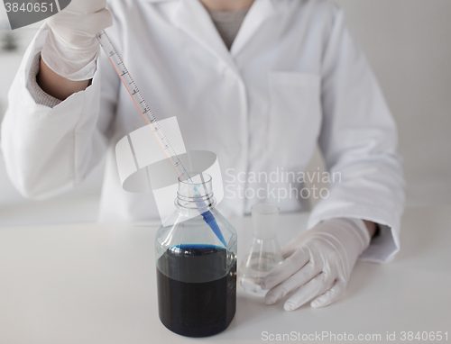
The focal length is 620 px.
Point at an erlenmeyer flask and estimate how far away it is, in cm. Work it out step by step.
Location: (261, 249)
Edge pixels: (252, 294), (270, 203)
Span in the image = sqrt((270 - 252)^2 + (294 - 203)^2) = 93 px
True span ≈ 11.0 cm
Distance from the camera = focal length * true span / span in the image = 620 * 11.0 / 93 = 73.3 cm
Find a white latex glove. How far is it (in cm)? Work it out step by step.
Location: (317, 264)
Edge pixels: (267, 303), (363, 223)
Span in the image = sqrt((363 - 267)^2 + (303 - 223)^2) = 125 px
True span ≈ 15.3 cm
Distance from the camera = focal length * true span / span in the image = 620 * 15.3 / 125 = 75.9 cm
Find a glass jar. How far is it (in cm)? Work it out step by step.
Location: (197, 263)
Edge pixels: (197, 173), (197, 335)
Span in the image = 335 - 173 = 162 px
True span ≈ 16.4 cm
Distance from the camera = focal length * true span / span in the image = 620 * 16.4 / 162 = 62.8 cm
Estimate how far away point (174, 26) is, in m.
0.925
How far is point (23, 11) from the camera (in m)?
0.521
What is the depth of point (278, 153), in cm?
100.8
